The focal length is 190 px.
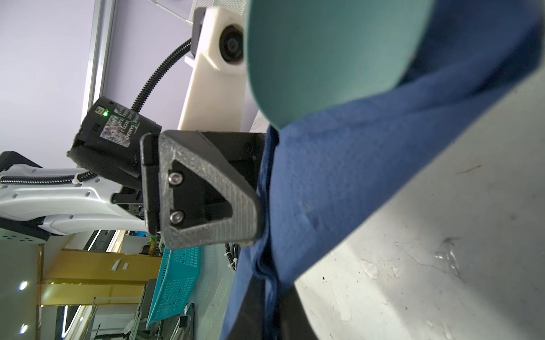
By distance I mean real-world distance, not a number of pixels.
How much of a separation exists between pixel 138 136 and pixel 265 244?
0.552ft

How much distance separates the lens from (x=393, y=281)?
15.1 centimetres

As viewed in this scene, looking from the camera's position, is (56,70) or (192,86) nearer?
(192,86)

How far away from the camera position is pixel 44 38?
417 millimetres

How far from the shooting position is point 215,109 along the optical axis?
0.449 feet

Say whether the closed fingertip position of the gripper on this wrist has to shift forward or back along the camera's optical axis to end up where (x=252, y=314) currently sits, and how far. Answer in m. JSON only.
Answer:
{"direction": "back", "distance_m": 0.031}

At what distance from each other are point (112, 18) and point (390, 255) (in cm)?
63.8

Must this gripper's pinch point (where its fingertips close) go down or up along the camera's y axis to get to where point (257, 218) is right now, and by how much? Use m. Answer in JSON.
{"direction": "up", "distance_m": 0.031}

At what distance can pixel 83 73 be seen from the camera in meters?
0.460

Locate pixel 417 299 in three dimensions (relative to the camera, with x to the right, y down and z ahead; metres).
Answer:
(0.106, 0.090, 0.136)

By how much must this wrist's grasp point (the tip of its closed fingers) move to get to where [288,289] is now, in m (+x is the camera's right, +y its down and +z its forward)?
(0.009, -0.006, -0.021)

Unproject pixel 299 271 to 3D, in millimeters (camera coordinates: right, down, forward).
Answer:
(11, 36, 68)

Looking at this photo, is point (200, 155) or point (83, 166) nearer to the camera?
point (200, 155)

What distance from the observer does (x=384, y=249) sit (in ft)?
0.535

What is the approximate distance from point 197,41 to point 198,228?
4.42 inches

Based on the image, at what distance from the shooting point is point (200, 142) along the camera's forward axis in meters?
0.106

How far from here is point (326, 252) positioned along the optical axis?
2.58 inches

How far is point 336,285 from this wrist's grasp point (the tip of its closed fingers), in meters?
0.137

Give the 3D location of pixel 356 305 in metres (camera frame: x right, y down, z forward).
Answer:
(0.079, 0.119, 0.171)

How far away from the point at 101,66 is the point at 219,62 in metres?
0.511

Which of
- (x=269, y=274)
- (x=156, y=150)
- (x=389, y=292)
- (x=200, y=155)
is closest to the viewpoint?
(x=269, y=274)

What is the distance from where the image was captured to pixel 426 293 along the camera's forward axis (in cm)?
13.2

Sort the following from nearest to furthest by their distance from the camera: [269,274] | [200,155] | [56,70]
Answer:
[269,274] → [200,155] → [56,70]

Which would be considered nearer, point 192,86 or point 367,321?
point 192,86

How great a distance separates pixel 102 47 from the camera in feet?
1.425

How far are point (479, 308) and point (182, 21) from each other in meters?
0.628

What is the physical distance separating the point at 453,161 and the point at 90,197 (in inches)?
15.00
